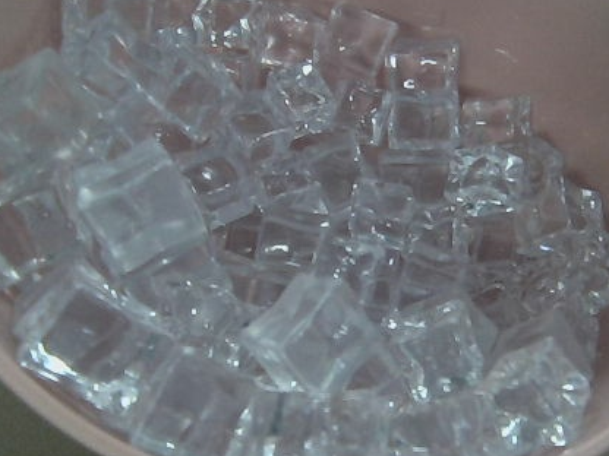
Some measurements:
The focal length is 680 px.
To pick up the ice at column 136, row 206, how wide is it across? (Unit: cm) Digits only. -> 2.6
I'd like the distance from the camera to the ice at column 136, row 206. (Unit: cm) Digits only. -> 16.6
